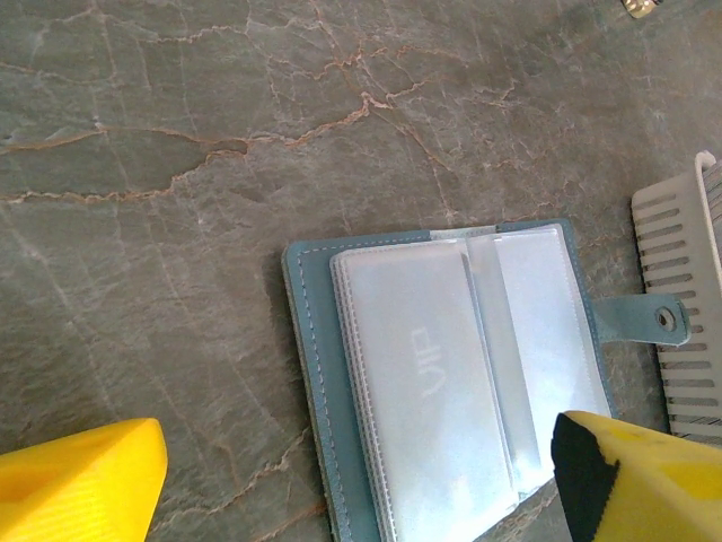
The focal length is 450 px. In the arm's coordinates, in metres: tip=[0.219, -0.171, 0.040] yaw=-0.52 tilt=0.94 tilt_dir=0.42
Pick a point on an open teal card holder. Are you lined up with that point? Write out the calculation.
Open teal card holder: pixel (451, 384)
Going straight down, the gripper lands at: (288, 427)
Offset right in the image ≈ 0.051 m
Offset up in the image ≈ 0.011 m
Image right, in the arm's axes = (cos(yaw), sin(yaw)) = (cos(-0.52), sin(-0.52)) = (0.868, -0.497)
Image up, in the arm's axes = (-sin(yaw), cos(yaw)) = (0.497, 0.868)
Move = offset right · image right + offset up · image up = 0.051 · (0.868, -0.497) + 0.011 · (0.497, 0.868) = (0.050, -0.016) m
Goal = tip + move = (0.219, -0.171) + (0.050, -0.016) = (0.269, -0.187) m
Distance to move = √(0.050² + (-0.016)²) = 0.052 m
Lined up (within 0.02 m)? 0.052 ≥ 0.02, so no
